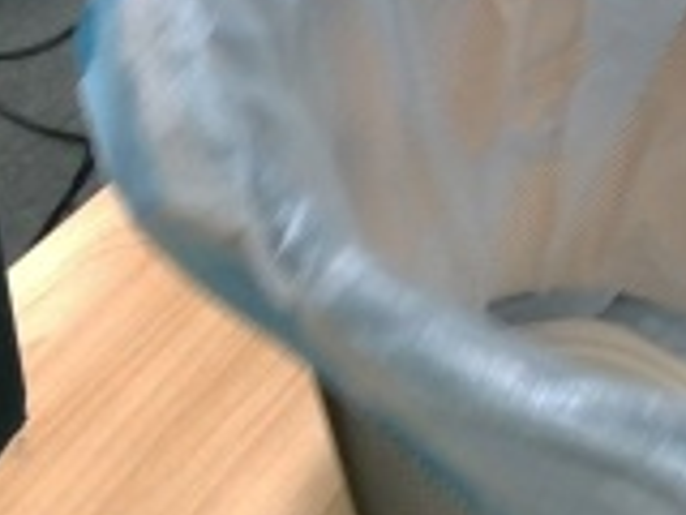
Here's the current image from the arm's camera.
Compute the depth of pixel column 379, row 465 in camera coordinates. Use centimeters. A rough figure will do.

27 cm.

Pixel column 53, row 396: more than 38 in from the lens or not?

No.

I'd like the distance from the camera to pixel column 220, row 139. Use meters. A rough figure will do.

0.15 m.

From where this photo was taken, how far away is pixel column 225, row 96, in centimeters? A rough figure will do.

16 cm.

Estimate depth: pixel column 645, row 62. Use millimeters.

303 mm.

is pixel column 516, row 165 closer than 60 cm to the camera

Yes.

